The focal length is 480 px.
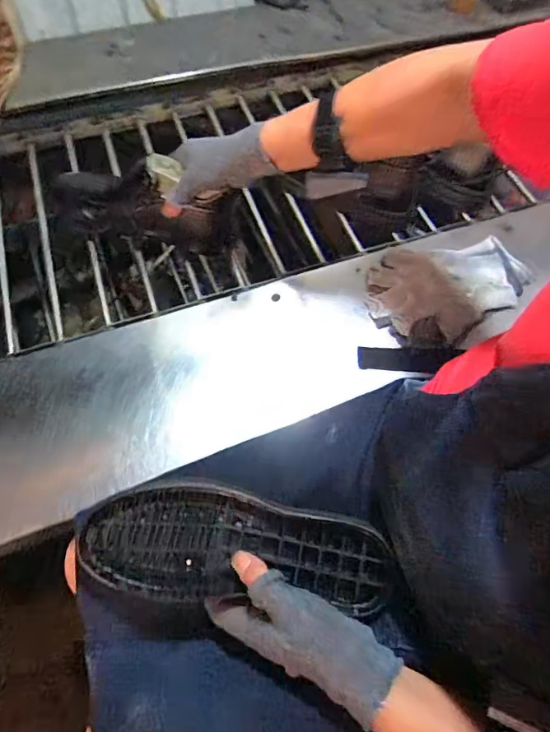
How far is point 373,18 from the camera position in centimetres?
92.7

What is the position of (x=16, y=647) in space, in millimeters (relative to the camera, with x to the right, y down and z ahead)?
(-536, 584, 987)

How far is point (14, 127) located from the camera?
80.8 centimetres

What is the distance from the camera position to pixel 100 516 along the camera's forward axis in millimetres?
453

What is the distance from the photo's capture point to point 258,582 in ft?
1.345

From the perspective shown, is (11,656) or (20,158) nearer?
(20,158)

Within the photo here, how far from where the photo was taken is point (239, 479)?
48.5 cm

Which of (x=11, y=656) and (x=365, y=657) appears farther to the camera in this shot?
(x=11, y=656)

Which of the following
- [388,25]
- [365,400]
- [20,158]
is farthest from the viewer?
[388,25]

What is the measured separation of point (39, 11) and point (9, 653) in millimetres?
1249

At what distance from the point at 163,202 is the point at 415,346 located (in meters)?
0.379

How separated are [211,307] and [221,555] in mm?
323

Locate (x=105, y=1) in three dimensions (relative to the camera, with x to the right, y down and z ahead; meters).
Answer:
(-0.323, -0.696, 0.909)

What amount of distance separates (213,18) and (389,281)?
0.711 m

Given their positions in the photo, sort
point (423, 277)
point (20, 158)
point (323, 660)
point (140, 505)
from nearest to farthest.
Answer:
point (323, 660)
point (140, 505)
point (423, 277)
point (20, 158)

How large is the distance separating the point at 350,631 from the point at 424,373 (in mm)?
322

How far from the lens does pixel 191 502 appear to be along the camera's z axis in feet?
1.550

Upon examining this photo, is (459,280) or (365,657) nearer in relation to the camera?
(365,657)

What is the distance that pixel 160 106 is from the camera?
0.870 meters

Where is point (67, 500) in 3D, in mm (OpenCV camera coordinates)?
(-268, 174, 617)

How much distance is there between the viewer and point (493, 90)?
368mm

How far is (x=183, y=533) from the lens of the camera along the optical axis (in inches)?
18.28

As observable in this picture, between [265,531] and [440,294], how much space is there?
383mm
